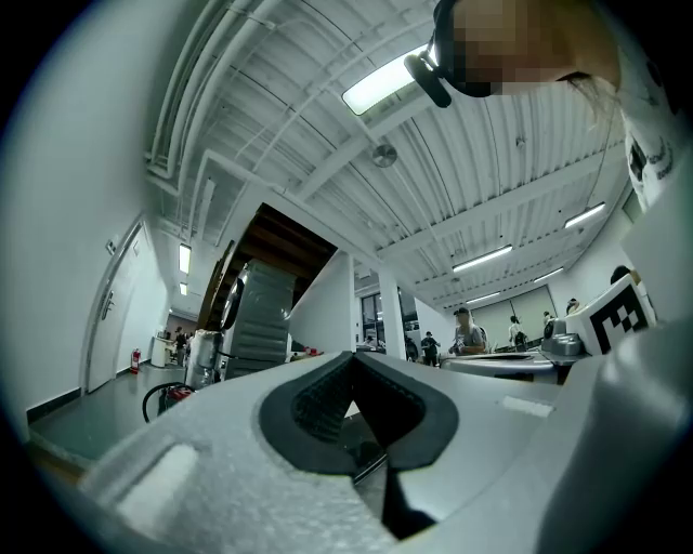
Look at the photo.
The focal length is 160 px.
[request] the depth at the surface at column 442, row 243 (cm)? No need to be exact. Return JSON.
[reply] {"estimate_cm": 264}
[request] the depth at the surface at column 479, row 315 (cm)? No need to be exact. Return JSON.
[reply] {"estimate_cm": 434}
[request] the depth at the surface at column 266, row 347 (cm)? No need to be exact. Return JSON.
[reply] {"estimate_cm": 118}
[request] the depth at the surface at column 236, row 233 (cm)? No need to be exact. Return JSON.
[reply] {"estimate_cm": 195}
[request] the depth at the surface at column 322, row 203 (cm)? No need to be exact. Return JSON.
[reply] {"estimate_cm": 190}
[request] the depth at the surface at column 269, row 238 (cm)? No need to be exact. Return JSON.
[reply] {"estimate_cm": 197}
